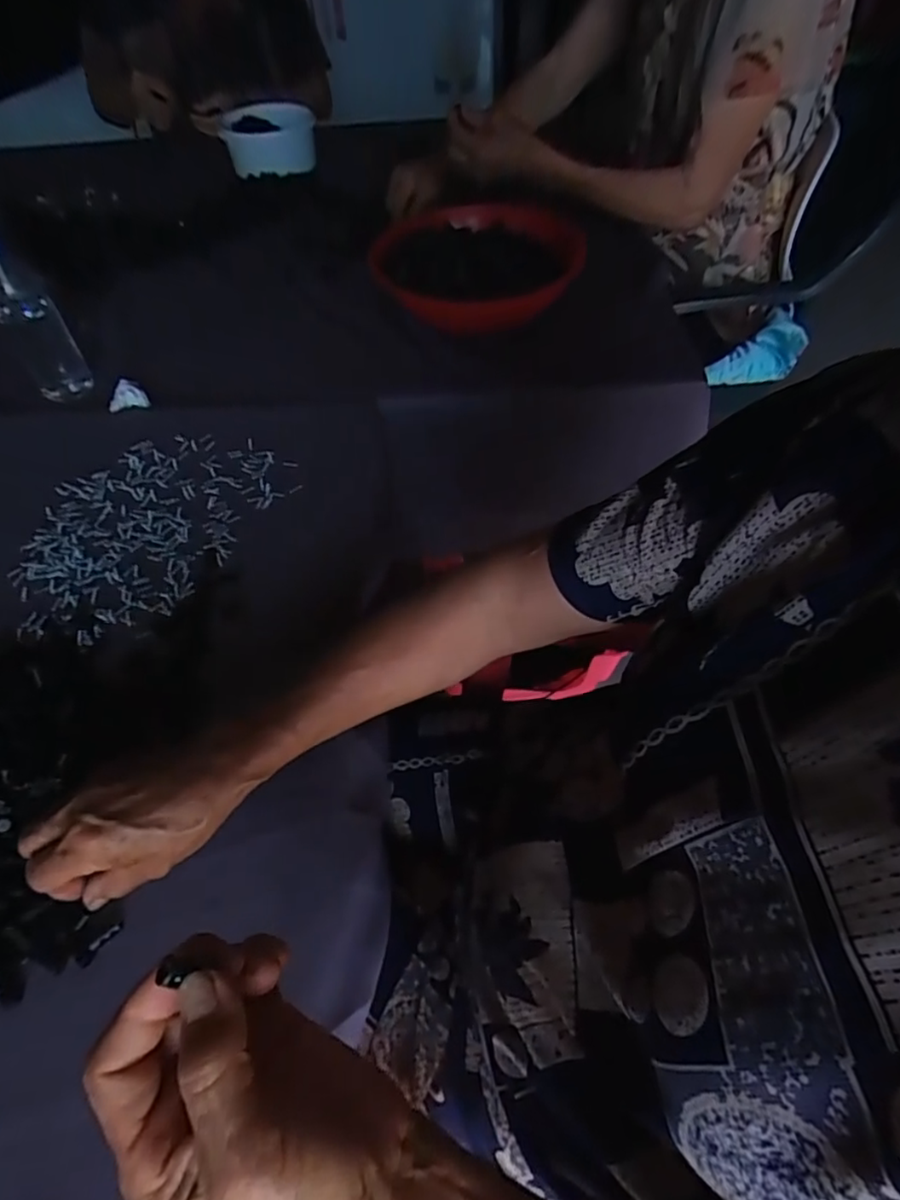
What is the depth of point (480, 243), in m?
0.684
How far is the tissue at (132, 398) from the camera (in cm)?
66.2
